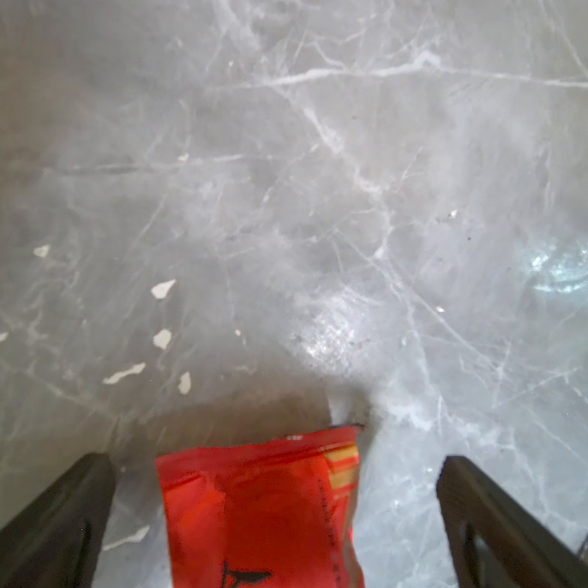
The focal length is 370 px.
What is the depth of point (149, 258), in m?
0.100
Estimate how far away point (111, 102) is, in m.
0.097
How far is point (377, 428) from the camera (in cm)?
11.9
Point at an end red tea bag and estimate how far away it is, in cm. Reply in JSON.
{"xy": [260, 505], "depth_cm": 9.4}
